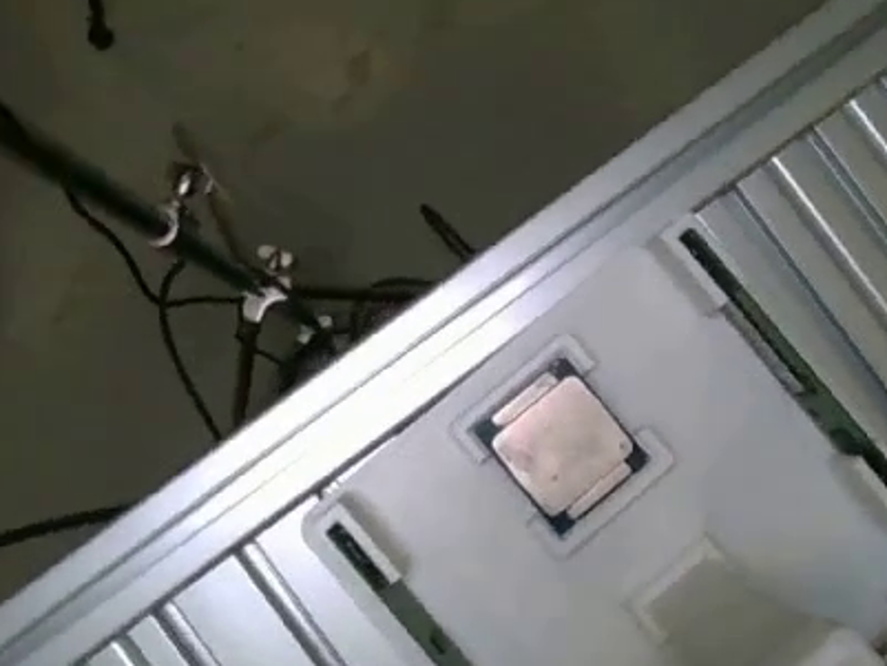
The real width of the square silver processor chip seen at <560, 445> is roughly 4 cm.
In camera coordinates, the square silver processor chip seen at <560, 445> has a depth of 32 cm.
